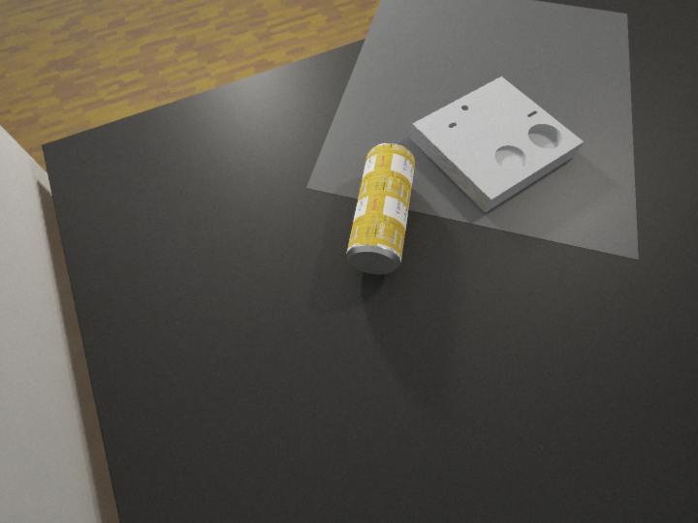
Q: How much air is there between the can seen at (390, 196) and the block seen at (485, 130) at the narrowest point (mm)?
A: 37
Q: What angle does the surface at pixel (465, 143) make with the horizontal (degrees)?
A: 0
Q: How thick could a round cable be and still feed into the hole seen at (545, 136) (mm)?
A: 38
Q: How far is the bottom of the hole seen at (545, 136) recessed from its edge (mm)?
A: 11
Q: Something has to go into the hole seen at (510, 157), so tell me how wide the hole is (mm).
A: 35
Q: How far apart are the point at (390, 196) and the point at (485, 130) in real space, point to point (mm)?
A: 165
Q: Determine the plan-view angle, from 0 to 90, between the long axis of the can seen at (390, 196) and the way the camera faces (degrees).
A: 11
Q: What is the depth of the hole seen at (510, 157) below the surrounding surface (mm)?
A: 5
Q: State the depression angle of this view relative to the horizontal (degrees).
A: 62
